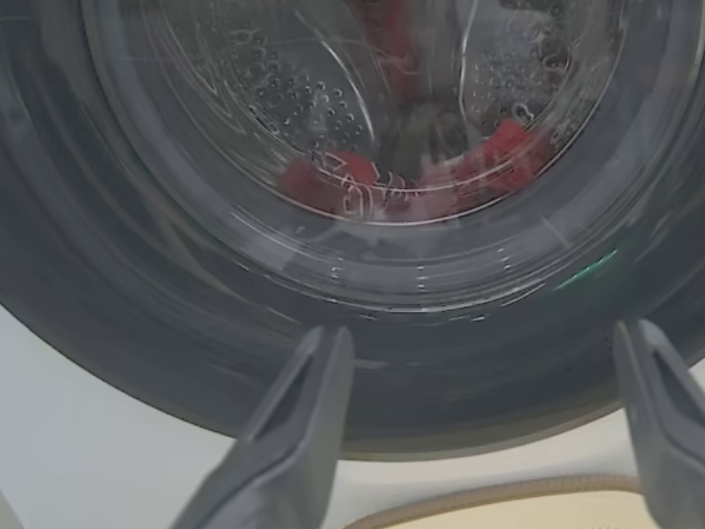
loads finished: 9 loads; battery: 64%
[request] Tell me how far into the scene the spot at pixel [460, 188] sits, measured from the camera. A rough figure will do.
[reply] Close to 35 cm.
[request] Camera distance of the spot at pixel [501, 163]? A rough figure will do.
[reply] About 34 cm from the camera.
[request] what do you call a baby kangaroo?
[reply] a joey
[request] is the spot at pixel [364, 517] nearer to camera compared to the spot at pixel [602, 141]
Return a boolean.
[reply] False
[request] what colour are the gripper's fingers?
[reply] the gripper's fingers are grey.
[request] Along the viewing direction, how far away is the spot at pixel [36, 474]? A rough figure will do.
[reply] I'd estimate 44 cm.
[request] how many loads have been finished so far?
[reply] 9 loads
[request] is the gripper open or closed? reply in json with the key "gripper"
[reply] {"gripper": "open"}
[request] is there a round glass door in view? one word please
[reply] yes
